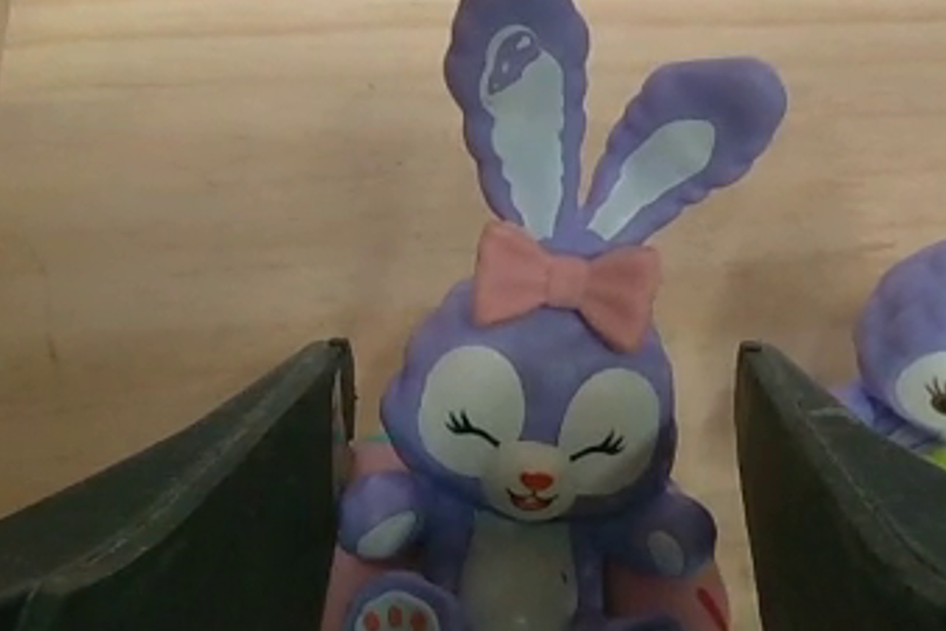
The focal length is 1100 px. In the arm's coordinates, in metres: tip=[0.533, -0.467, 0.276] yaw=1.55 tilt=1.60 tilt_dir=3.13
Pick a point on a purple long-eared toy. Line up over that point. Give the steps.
Purple long-eared toy: at (528, 473)
Where the gripper would land: (541, 369)
Gap right in the picture ~ -0.003 m
Gap up in the picture ~ -0.023 m
Picture right, in the arm's axes = (cos(yaw), sin(yaw)) = (cos(1.55), sin(1.55)) = (0.021, 1.000)
Picture up, in the arm's axes = (-sin(yaw), cos(yaw)) = (-1.000, 0.021)
Move = gap right * picture right + gap up * picture up = -0.003 * (0.021, 1.000) + (-0.023) * (-1.000, 0.021) = (0.023, -0.003) m
Target = tip + move = (0.533, -0.467) + (0.023, -0.003) = (0.556, -0.470) m
Distance to move = sqrt(0.023**2 + (-0.003)**2) = 0.023 m
Lined up before the move (within 0.02 m)? 0.023 >= 0.02, so no
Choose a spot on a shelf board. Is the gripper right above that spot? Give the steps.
Shelf board: at (193, 107)
Where the gripper would land: (541, 369)
Gap right in the picture ~ -0.064 m
Gap up in the picture ~ 0.070 m
Picture right, in the arm's axes = (cos(yaw), sin(yaw)) = (cos(1.55), sin(1.55)) = (0.021, 1.000)
Picture up, in the arm's axes = (-sin(yaw), cos(yaw)) = (-1.000, 0.021)
Move = gap right * picture right + gap up * picture up = -0.064 * (0.021, 1.000) + 0.070 * (-1.000, 0.021) = (-0.071, -0.063) m
Target = tip + move = (0.533, -0.467) + (-0.071, -0.063) = (0.462, -0.530) m
Distance to move = sqrt((-0.071)**2 + (-0.063)**2) = 0.095 m
Lined up (within 0.02 m)? 0.095 >= 0.02, so no
